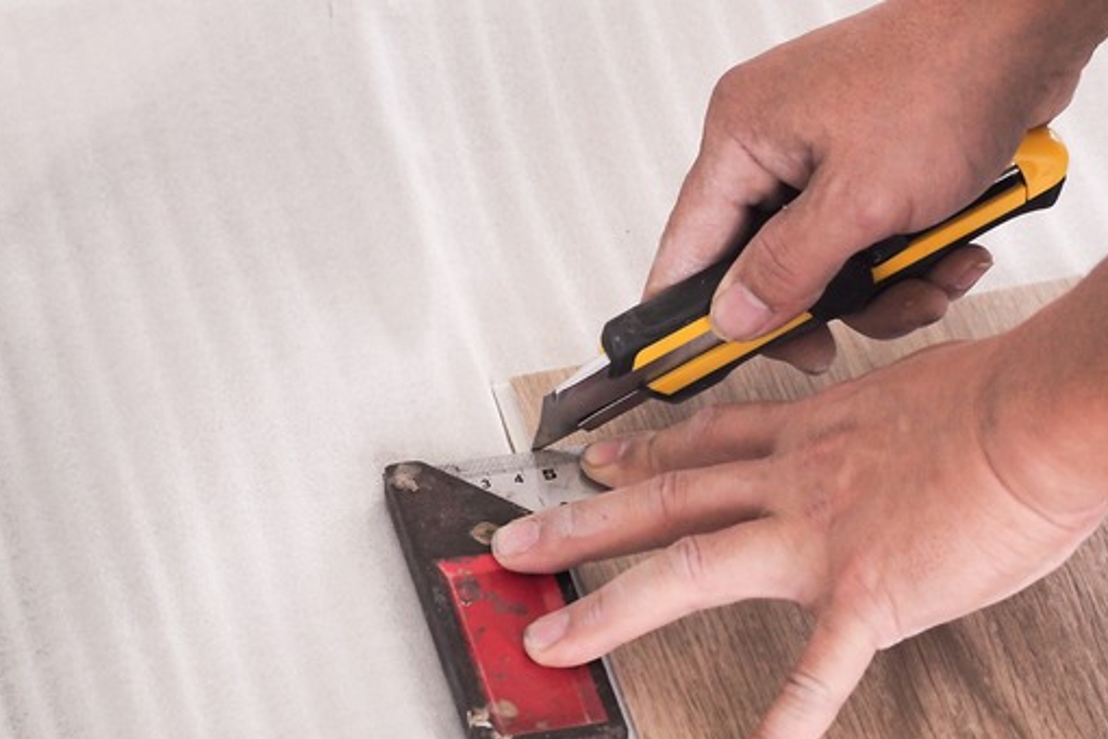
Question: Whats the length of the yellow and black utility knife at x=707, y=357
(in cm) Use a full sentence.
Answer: Taking its longest dimension, the yellow and black utility knife at x=707, y=357 measures about 17.0 centimeters.

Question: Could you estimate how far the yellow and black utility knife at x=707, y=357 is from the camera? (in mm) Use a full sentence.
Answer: The distance between the lens and the yellow and black utility knife at x=707, y=357 is 766 millimeters.

